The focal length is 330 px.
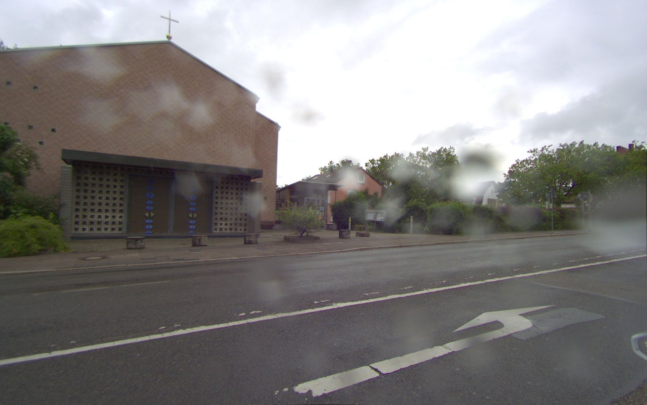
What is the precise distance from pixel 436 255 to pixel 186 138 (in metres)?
18.5

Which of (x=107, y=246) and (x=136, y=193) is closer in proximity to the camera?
(x=107, y=246)

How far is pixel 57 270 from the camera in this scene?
8342mm

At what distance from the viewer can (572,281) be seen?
6.74m

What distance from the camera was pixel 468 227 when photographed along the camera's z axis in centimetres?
2198

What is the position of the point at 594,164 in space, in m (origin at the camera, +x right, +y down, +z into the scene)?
(37.37, -5.38, 46.13)

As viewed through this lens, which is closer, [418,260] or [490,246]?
[418,260]

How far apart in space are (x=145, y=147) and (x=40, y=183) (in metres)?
5.61

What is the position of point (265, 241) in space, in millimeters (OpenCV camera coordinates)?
(-2675, 1521, 14593)

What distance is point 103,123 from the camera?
1983 cm

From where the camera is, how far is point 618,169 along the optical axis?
49039mm

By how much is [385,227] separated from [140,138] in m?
17.6

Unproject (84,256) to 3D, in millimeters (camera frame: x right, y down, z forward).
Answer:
(-7235, 1486, 9947)

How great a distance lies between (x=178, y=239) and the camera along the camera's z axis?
15616 millimetres

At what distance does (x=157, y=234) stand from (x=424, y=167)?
181 feet

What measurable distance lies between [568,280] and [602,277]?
1.02 meters

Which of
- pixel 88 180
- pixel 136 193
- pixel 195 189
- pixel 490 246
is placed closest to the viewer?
pixel 490 246

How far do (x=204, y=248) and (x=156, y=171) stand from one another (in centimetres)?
831

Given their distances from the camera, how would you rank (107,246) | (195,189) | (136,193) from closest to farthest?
(107,246), (136,193), (195,189)

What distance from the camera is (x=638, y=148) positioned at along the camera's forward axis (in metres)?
44.3

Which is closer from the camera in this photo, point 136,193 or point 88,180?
point 88,180

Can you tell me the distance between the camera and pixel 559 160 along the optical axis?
5003 centimetres

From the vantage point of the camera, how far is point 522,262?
897cm
